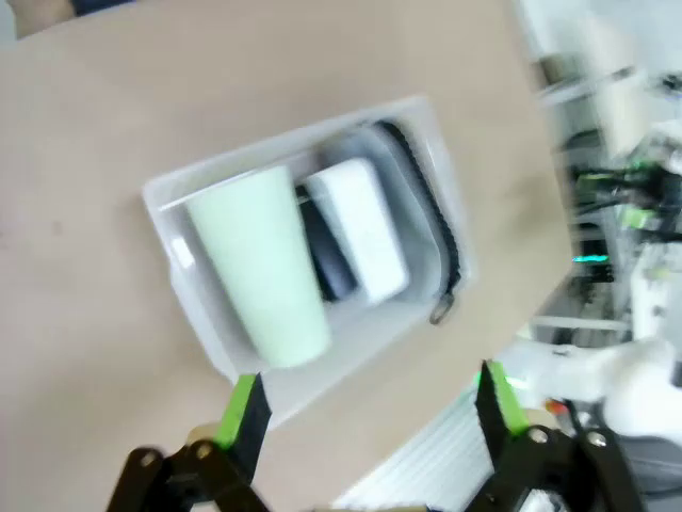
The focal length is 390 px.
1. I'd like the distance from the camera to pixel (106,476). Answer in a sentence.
The distance between the camera and pixel (106,476) comes out to 277mm.
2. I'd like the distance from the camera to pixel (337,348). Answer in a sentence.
The distance between the camera and pixel (337,348) comes out to 376mm.
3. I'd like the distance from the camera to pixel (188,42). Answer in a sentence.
The distance between the camera and pixel (188,42) comes out to 322mm.
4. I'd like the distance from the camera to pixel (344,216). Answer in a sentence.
The distance between the camera and pixel (344,216) comes out to 337mm.
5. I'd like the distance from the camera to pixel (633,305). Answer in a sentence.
The distance between the camera and pixel (633,305) comes out to 1547mm.
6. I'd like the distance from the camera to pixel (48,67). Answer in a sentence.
The distance between the camera and pixel (48,67) comes out to 250mm.
